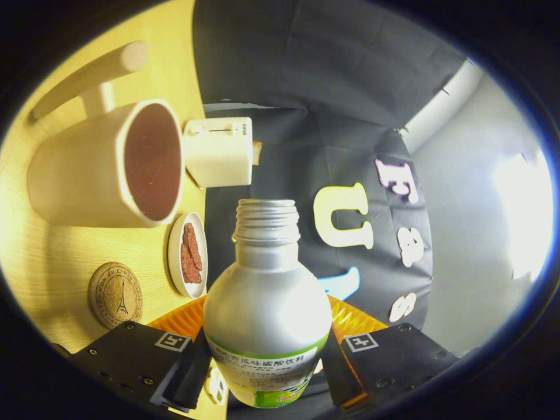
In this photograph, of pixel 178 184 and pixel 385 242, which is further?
pixel 385 242

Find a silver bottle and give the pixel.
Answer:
(267, 303)

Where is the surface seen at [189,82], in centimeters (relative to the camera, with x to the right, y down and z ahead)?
(-23.1, -39.5, 35.4)

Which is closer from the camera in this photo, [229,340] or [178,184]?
[229,340]

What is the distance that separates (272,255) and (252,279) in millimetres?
15

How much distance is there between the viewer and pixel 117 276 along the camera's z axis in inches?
4.79

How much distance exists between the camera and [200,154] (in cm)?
34.3

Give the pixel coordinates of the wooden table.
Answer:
[54, 256]

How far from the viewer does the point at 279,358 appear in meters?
0.059

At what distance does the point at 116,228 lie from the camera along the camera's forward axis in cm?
14.4

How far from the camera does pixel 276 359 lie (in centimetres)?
5.9

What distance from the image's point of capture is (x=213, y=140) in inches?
13.71

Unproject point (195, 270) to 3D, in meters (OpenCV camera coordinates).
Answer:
(-0.163, 0.133, 0.326)

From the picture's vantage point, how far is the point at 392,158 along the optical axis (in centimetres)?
105.4

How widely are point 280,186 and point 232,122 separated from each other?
0.432 m

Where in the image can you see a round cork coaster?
(116, 296)

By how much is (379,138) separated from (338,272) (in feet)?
3.335

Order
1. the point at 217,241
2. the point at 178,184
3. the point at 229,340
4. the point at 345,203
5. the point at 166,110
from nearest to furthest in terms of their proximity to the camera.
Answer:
1. the point at 229,340
2. the point at 166,110
3. the point at 178,184
4. the point at 217,241
5. the point at 345,203

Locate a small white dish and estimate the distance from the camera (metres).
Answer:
(187, 255), 0.308 metres

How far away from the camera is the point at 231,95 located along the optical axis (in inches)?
30.32

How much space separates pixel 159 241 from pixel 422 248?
1.272 meters

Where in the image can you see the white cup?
(106,165)
